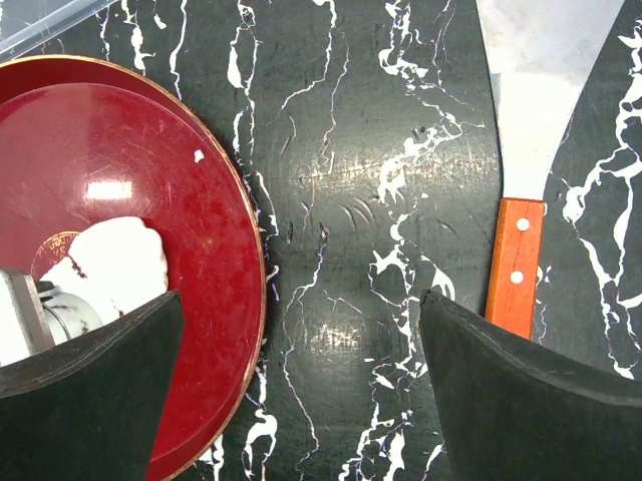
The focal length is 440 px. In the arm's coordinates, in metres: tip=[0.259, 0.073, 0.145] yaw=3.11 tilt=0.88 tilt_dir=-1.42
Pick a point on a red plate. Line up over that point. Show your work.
Red plate: at (58, 147)
Spot straight below the gripper: (334, 269)
Gap right in the picture: about -0.198 m
Gap up in the picture: about 0.086 m
Picture right, in the arm's axes = (cos(yaw), sin(yaw)) = (cos(3.11), sin(3.11)) = (-1.000, 0.032)
Picture up, in the arm's axes = (-sin(yaw), cos(yaw)) = (-0.032, -1.000)
Move = gap right * picture right + gap up * picture up = -0.198 * (-1.000, 0.032) + 0.086 * (-0.032, -1.000) = (0.195, -0.092) m
New position = tip + move = (0.259, 0.073) + (0.195, -0.092) = (0.454, -0.019) m
Length of the move = sqrt(0.195^2 + (-0.092)^2) = 0.216 m
Already lined up (within 0.02 m)? 0.216 >= 0.02, so no
